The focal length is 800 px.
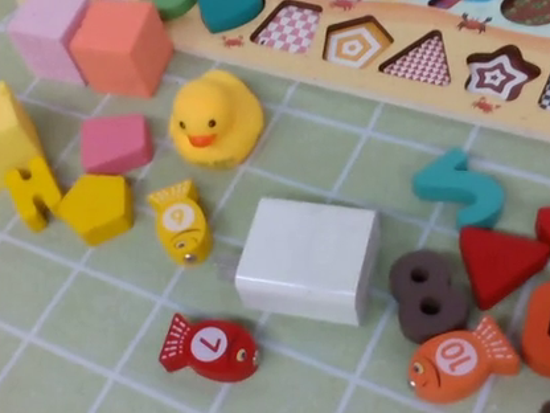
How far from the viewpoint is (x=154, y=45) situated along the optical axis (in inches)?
17.42

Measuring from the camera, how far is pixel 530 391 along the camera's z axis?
1.038 feet

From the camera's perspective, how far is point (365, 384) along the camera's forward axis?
0.328 metres

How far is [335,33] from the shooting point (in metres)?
0.446

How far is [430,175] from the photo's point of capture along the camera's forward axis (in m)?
0.369

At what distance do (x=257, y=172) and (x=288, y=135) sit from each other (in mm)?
27

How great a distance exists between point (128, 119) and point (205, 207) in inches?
2.67

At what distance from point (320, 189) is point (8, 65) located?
0.719 ft

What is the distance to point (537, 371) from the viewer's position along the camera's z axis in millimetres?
318

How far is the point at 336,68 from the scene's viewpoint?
1.414ft

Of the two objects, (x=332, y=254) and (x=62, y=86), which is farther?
(x=62, y=86)

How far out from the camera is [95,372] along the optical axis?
35.2 cm

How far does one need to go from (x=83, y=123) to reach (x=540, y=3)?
9.82 inches

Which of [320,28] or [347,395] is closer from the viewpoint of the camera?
[347,395]

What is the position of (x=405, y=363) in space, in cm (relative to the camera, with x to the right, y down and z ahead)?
(5.4, 6.5, 33.1)

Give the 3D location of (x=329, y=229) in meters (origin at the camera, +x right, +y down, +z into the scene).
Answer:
(0.023, 0.010, 0.340)

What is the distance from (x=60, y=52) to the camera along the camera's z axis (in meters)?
0.443

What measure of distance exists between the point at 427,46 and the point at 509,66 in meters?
0.044

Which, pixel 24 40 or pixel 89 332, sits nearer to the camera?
pixel 89 332

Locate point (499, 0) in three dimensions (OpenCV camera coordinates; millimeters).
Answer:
(119, -110, 435)

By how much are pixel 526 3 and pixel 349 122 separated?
11.7 cm
